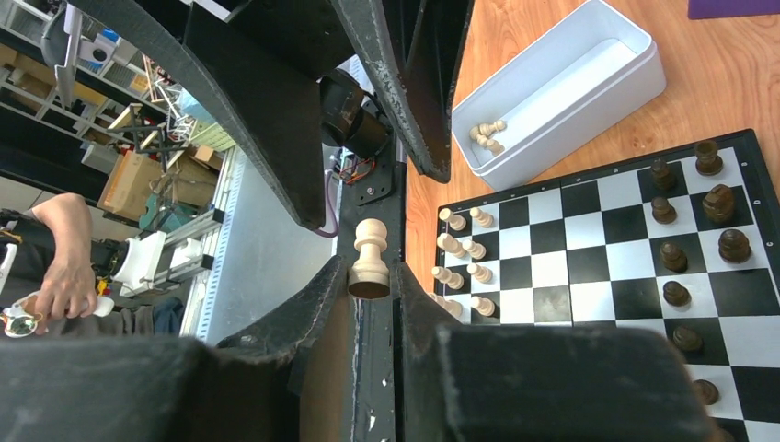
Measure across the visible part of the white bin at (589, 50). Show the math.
Physical size ≈ 11.7 cm
Opposite edges: (525, 50), (586, 141)
Size in the image = √((586 − 525)² + (141 − 50)²) = 110 px
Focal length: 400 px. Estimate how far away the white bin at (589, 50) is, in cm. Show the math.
Distance = focal length × physical size / size in the image = 400 × 11.7 / 110 = 42.5 cm
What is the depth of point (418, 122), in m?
0.12
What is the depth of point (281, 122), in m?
0.17
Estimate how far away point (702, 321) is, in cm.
27.3
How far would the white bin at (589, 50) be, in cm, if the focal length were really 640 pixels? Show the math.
Distance = focal length × physical size / size in the image = 640 × 11.7 / 110 = 68.1 cm
